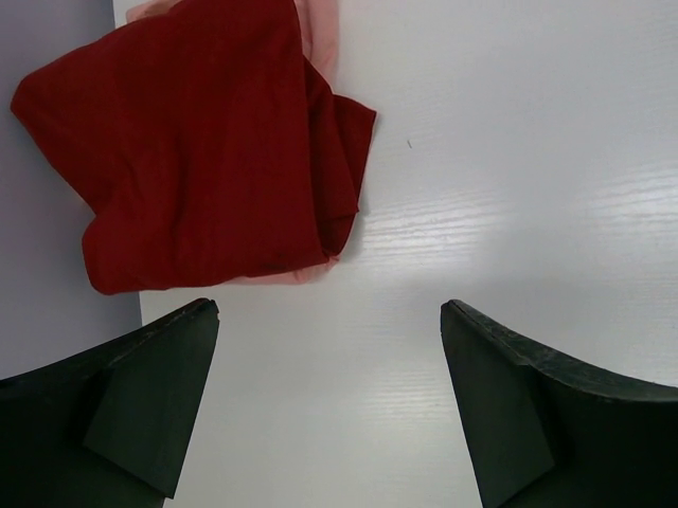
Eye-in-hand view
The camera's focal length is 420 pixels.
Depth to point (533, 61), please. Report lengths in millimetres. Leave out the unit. 287
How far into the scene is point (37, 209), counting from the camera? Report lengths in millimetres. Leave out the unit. 351
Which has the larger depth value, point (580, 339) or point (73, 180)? point (73, 180)
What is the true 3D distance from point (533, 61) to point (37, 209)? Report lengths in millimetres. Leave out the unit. 411
